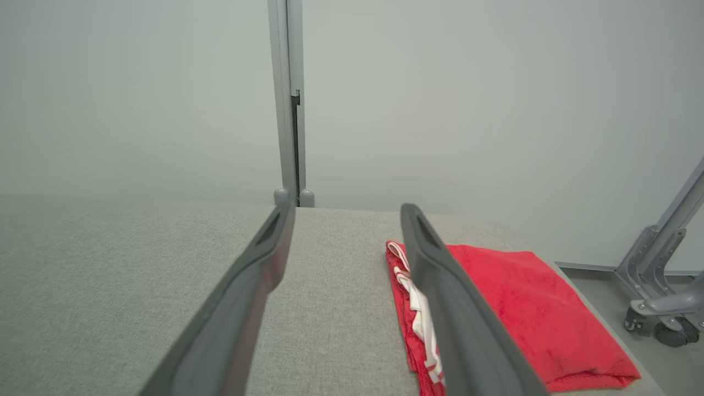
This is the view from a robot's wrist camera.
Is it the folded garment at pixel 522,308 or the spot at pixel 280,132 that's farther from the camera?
the spot at pixel 280,132
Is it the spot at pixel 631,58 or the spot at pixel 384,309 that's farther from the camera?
the spot at pixel 631,58
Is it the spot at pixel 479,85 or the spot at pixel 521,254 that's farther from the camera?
the spot at pixel 479,85
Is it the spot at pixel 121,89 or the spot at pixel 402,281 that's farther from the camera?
the spot at pixel 121,89
